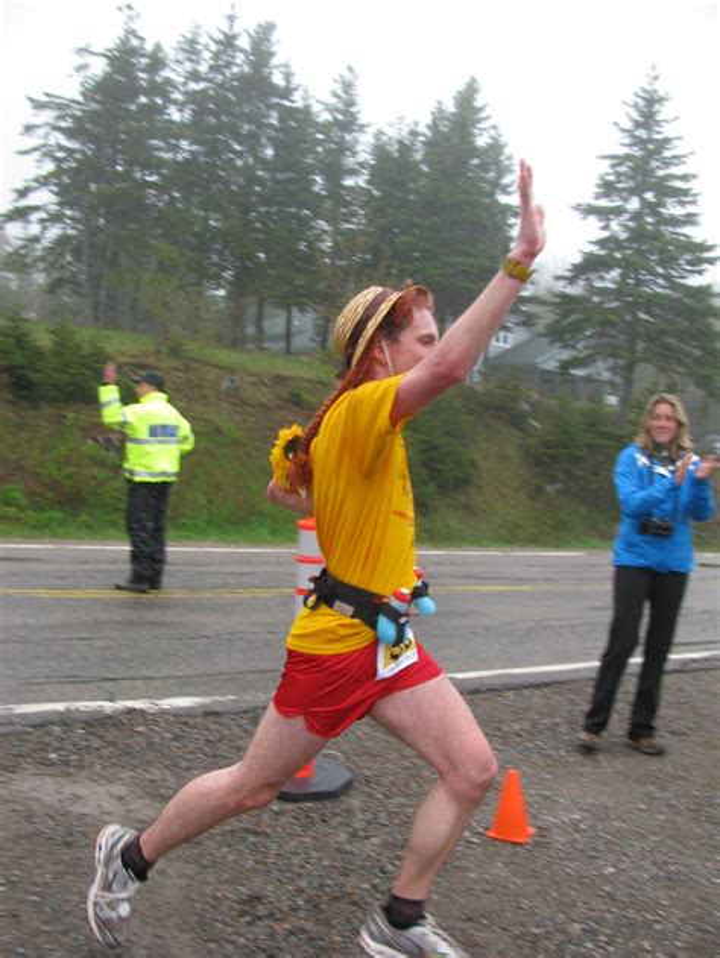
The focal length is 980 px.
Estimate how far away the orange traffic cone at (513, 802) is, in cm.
434.8
